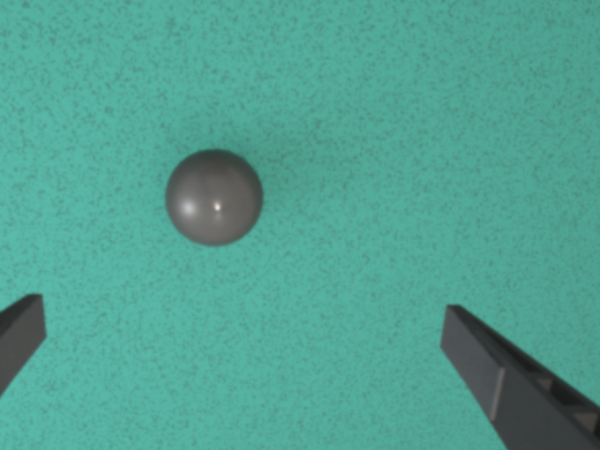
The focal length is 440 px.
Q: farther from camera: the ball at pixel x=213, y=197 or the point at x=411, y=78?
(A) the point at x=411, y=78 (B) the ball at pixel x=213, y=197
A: A
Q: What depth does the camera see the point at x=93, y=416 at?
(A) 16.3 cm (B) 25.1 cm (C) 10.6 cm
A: B
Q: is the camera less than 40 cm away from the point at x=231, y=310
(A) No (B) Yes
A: B
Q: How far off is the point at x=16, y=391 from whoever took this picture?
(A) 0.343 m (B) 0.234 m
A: B
